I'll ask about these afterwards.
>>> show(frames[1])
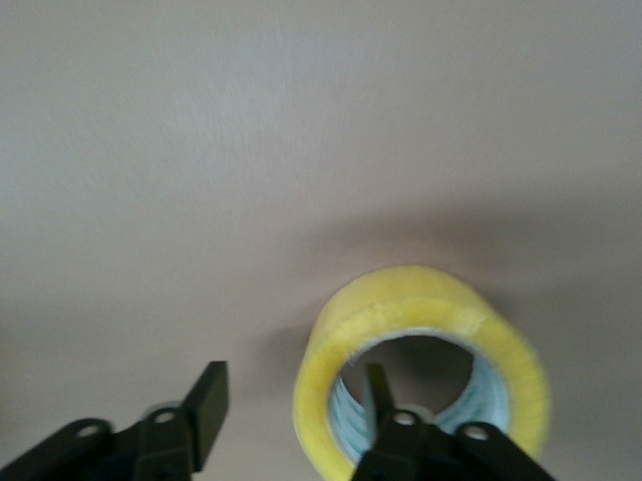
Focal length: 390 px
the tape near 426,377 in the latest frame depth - 224 millimeters
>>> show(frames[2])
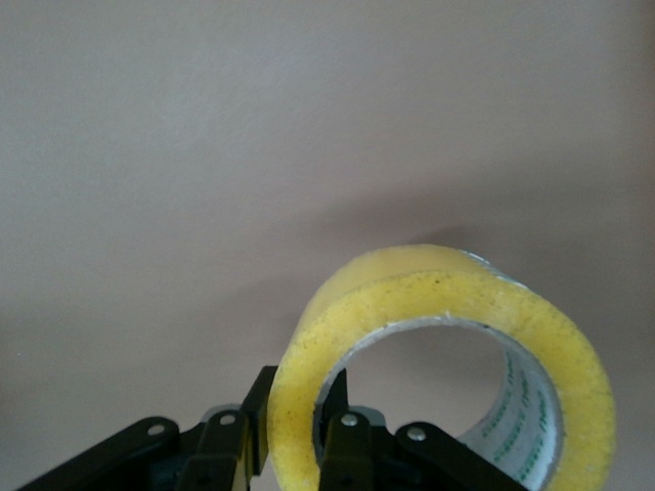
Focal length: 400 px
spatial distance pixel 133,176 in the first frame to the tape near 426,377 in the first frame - 207 millimeters
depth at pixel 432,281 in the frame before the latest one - 187 millimeters
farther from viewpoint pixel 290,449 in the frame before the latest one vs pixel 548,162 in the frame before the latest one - pixel 290,449 in the frame before the latest one
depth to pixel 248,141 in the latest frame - 258 millimeters
